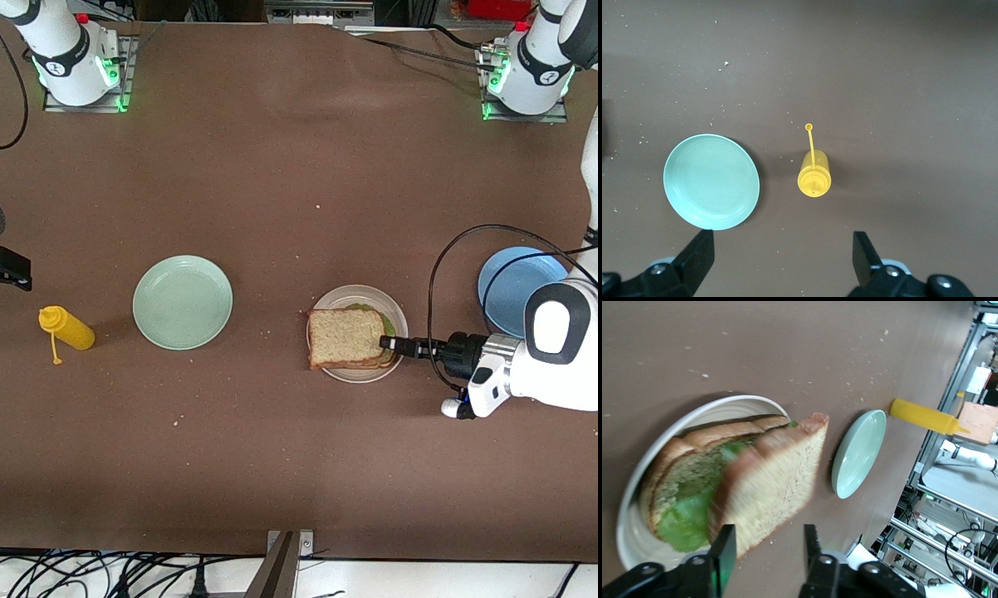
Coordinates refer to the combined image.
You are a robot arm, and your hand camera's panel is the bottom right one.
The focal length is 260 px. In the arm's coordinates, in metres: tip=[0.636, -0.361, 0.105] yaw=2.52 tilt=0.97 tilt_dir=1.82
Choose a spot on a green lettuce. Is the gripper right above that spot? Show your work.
Green lettuce: at (683, 517)
Going straight down, the gripper lands at: (701, 483)
Offset right in the picture ≈ -0.022 m
Offset up in the picture ≈ -0.022 m
Picture right, in the arm's axes = (cos(yaw), sin(yaw)) = (cos(2.52), sin(2.52)) = (-0.813, 0.582)
Picture up, in the arm's axes = (-sin(yaw), cos(yaw)) = (-0.582, -0.813)
Move = offset right × picture right + offset up × picture up = -0.022 × (-0.813, 0.582) + (-0.022) × (-0.582, -0.813) = (0.031, 0.005) m
New position = tip + move = (0.636, -0.361) + (0.031, 0.005) = (0.667, -0.356) m
Distance to move = √(0.031² + 0.005²) = 0.031 m
Lined up (within 0.02 m)? 0.031 ≥ 0.02, so no
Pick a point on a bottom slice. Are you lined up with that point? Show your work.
Bottom slice: at (680, 467)
Going straight down, the gripper lands at: (701, 483)
Offset right in the picture ≈ -0.010 m
Offset up in the picture ≈ 0.020 m
Picture right, in the arm's axes = (cos(yaw), sin(yaw)) = (cos(2.52), sin(2.52)) = (-0.813, 0.582)
Picture up, in the arm's axes = (-sin(yaw), cos(yaw)) = (-0.582, -0.813)
Move = offset right × picture right + offset up × picture up = -0.010 × (-0.813, 0.582) + 0.020 × (-0.582, -0.813) = (-0.004, -0.022) m
New position = tip + move = (0.636, -0.361) + (-0.004, -0.022) = (0.632, -0.383) m
Distance to move = √((-0.004)² + (-0.022)²) = 0.022 m
Lined up (within 0.02 m)? 0.022 ≥ 0.02, so no
